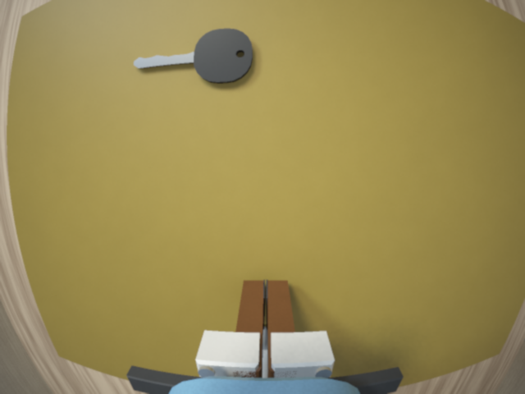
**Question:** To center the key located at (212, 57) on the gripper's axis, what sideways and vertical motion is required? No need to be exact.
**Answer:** 1 in to the left and 5 in up should do it.

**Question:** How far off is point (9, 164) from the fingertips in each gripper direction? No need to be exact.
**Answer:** Move the gripper 7 in to the left, 3 in up and 0 in forward.

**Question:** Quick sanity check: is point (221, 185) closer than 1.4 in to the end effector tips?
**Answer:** No.

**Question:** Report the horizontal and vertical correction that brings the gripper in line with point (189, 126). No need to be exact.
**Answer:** About 1 in to the left and 3 in up.

